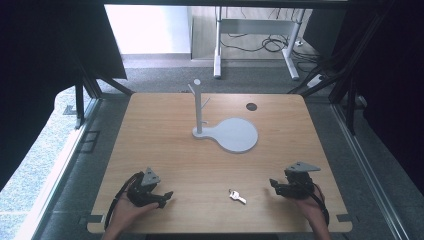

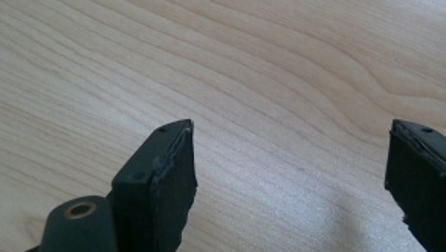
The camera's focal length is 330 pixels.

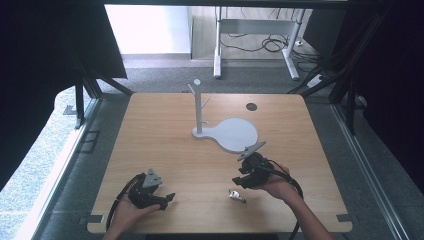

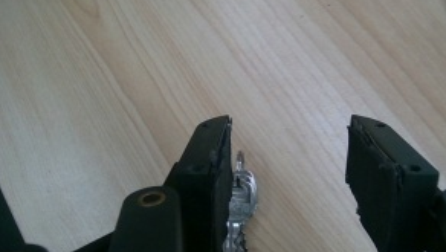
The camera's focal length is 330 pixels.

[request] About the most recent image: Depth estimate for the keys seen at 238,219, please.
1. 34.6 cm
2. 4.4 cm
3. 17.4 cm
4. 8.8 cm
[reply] 3
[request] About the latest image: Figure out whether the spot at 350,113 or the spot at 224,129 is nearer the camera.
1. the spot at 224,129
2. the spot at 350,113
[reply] 1
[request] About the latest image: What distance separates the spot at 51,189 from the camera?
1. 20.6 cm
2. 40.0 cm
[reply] 1
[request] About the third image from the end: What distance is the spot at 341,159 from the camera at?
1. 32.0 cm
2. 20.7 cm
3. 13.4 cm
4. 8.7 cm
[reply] 3
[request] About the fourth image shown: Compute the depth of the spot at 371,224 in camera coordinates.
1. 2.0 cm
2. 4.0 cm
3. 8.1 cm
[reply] 3
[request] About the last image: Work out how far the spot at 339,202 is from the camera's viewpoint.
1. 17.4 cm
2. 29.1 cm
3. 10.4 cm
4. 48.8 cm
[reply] 1
